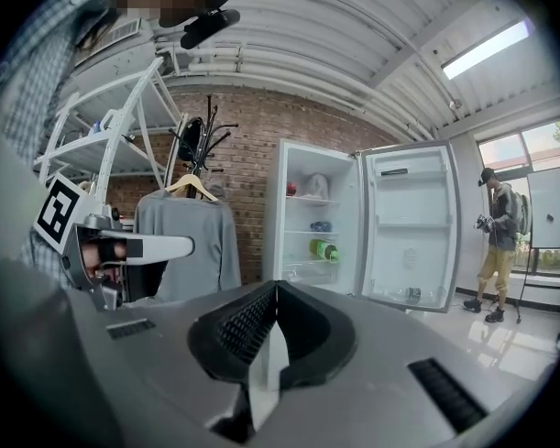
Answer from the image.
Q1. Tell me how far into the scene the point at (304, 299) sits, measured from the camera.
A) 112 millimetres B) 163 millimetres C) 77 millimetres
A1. C

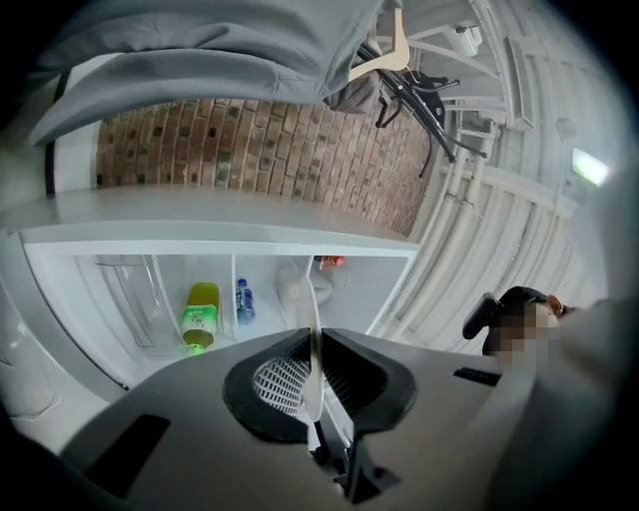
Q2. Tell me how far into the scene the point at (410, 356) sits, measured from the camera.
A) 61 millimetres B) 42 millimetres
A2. A

